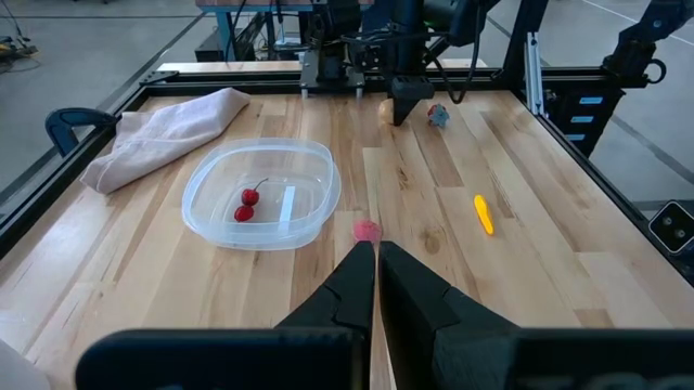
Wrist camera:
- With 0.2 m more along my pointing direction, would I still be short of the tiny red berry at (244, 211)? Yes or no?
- yes
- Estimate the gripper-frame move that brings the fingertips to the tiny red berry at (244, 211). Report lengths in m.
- left by 0.14 m / down by 0.10 m / forward by 0.30 m
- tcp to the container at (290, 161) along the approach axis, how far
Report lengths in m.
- 0.41 m
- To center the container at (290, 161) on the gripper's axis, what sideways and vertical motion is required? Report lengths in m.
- left by 0.10 m / down by 0.07 m
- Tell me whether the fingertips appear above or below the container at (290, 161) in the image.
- below
